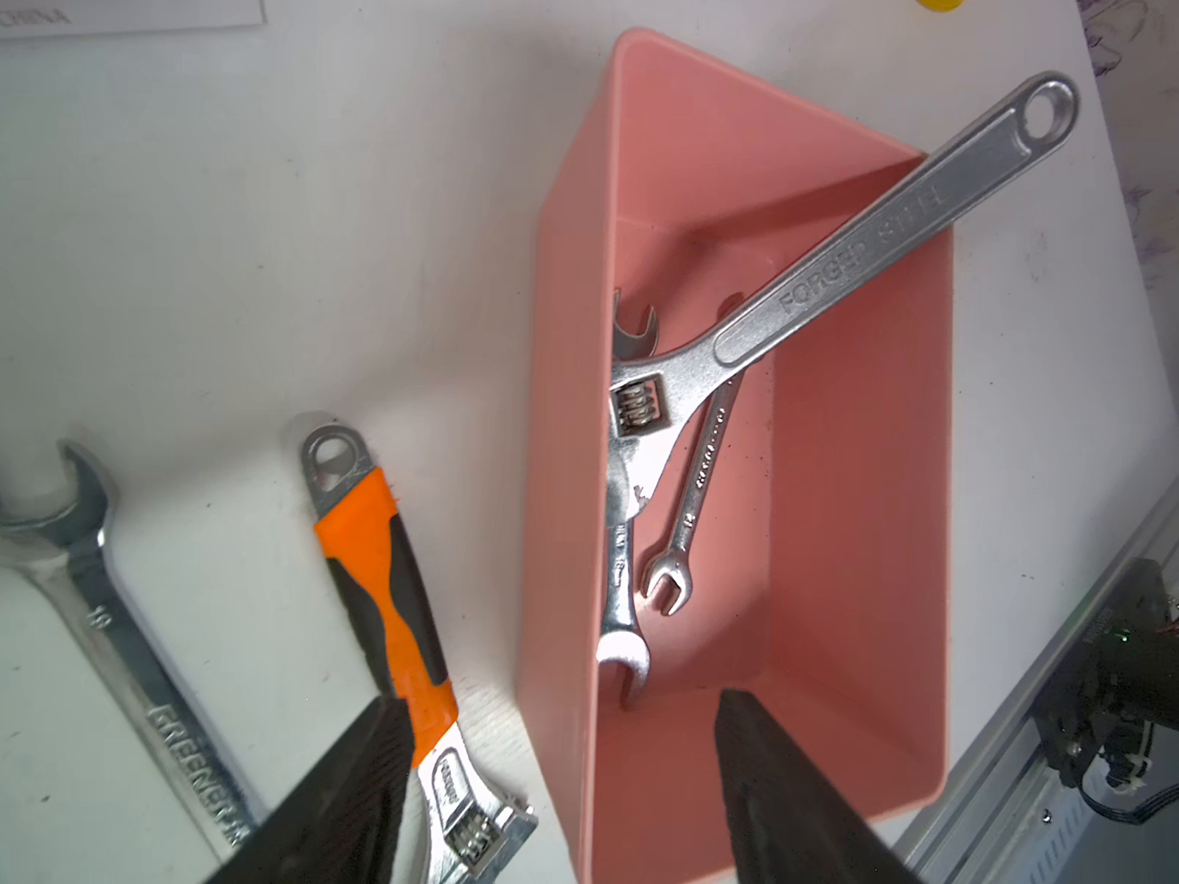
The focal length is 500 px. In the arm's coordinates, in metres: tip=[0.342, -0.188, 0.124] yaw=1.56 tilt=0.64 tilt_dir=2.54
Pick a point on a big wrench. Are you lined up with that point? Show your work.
Big wrench: at (53, 550)
Where the gripper would land if it went straight down: (460, 584)
Offset right in the picture ~ -0.124 m
Offset up in the picture ~ 0.022 m
Picture right, in the arm's axes = (cos(yaw), sin(yaw)) = (cos(1.56), sin(1.56)) = (0.011, 1.000)
Picture up, in the arm's axes = (-sin(yaw), cos(yaw)) = (-1.000, 0.011)
Move = offset right * picture right + offset up * picture up = -0.124 * (0.011, 1.000) + 0.022 * (-1.000, 0.011) = (-0.023, -0.124) m
New position = tip + move = (0.342, -0.188) + (-0.023, -0.124) = (0.319, -0.312) m
Distance to move = sqrt((-0.023)**2 + (-0.124)**2) = 0.126 m
Lined up (within 0.02 m)? 0.126 >= 0.02, so no
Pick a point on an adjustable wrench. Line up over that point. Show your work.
Adjustable wrench: at (480, 823)
Where the gripper would land if it went straight down: (460, 584)
Offset right in the picture ~ 0.007 m
Offset up in the picture ~ -0.085 m
Picture right, in the arm's axes = (cos(yaw), sin(yaw)) = (cos(1.56), sin(1.56)) = (0.011, 1.000)
Picture up, in the arm's axes = (-sin(yaw), cos(yaw)) = (-1.000, 0.011)
Move = offset right * picture right + offset up * picture up = 0.007 * (0.011, 1.000) + (-0.085) * (-1.000, 0.011) = (0.085, 0.006) m
New position = tip + move = (0.342, -0.188) + (0.085, 0.006) = (0.427, -0.182) m
Distance to move = sqrt(0.085**2 + 0.006**2) = 0.085 m
Lined up to begin with (within 0.02 m)? 0.085 >= 0.02, so no
